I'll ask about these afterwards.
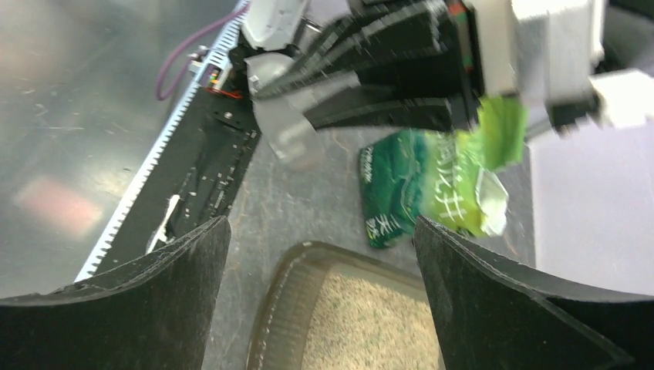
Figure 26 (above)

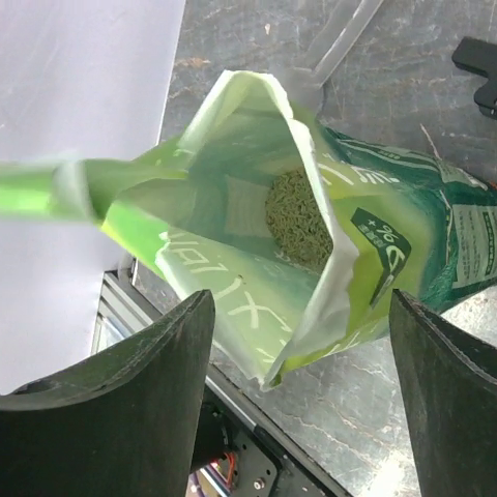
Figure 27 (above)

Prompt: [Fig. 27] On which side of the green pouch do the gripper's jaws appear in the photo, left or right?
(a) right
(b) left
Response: (b)

